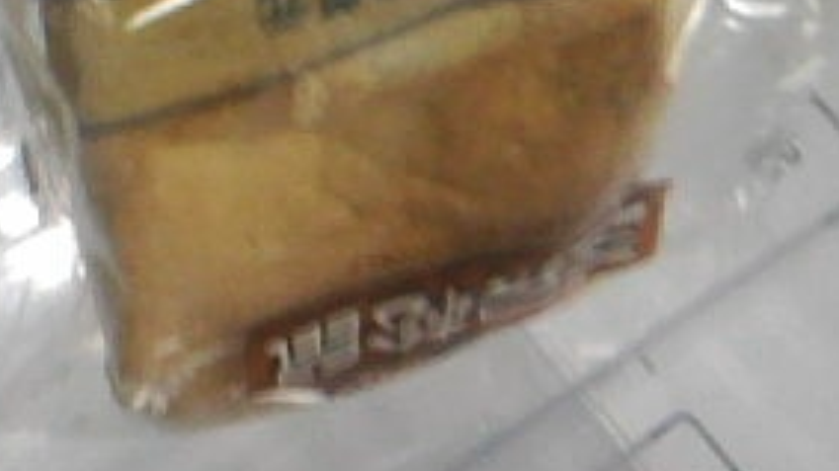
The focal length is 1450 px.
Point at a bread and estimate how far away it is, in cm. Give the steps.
Position in the image: (363, 45)
Endpoints: (79, 152), (672, 33)
Apparent span = √((672 − 79)² + (152 − 33)²) = 605 px
Physical span ≈ 7.4 cm
Distance from the camera = focal length × physical span / apparent span = 1450 × 7.4 / 605 = 17.7 cm
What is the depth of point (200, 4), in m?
0.15
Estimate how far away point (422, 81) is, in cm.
16.8
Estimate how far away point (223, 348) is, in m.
0.19
